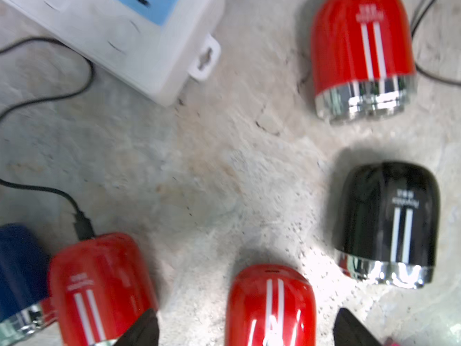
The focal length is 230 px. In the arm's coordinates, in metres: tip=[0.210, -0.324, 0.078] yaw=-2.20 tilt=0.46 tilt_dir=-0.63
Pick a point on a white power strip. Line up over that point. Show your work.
White power strip: at (153, 54)
Going straight down, the gripper lands at: (245, 265)
Error right in the image ~ -0.051 m
Error up in the image ~ 0.118 m
Image right, in the arm's axes = (cos(yaw), sin(yaw)) = (cos(-2.20), sin(-2.20)) = (-0.589, -0.808)
Image up, in the arm's axes = (-sin(yaw), cos(yaw)) = (0.808, -0.589)
Move = error right * image right + error up * image up = -0.051 * (-0.589, -0.808) + 0.118 * (0.808, -0.589) = (0.125, -0.028) m
New position = tip + move = (0.210, -0.324) + (0.125, -0.028) = (0.335, -0.352) m
Distance to move = sqrt(0.125**2 + (-0.028)**2) = 0.128 m
Lined up before the move (within 0.02 m)? 0.128 >= 0.02, so no
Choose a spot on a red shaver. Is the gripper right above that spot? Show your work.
Red shaver: at (272, 315)
Going straight down, the gripper lands at: (245, 265)
Error right in the image ~ 0.015 m
Error up in the image ~ -0.021 m
Image right, in the arm's axes = (cos(yaw), sin(yaw)) = (cos(-2.20), sin(-2.20)) = (-0.589, -0.808)
Image up, in the arm's axes = (-sin(yaw), cos(yaw)) = (0.808, -0.589)
Move = error right * image right + error up * image up = 0.015 * (-0.589, -0.808) + (-0.021) * (0.808, -0.589) = (-0.026, 0.000) m
New position = tip + move = (0.210, -0.324) + (-0.026, 0.000) = (0.184, -0.324) m
Distance to move = sqrt((-0.026)**2 + 0.000**2) = 0.026 m
Lined up (within 0.02 m)? 0.026 >= 0.02, so no
